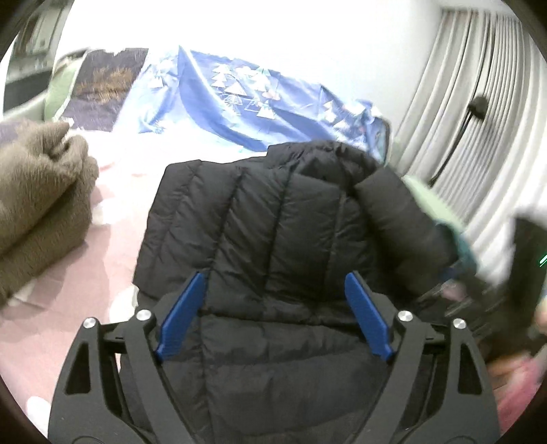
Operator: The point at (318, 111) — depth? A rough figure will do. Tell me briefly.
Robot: Estimated at 973mm.
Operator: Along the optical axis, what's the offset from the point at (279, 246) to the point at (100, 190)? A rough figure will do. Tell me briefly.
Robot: Close to 74mm.
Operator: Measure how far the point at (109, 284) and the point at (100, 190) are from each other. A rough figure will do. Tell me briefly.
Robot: Straight line: 221mm.
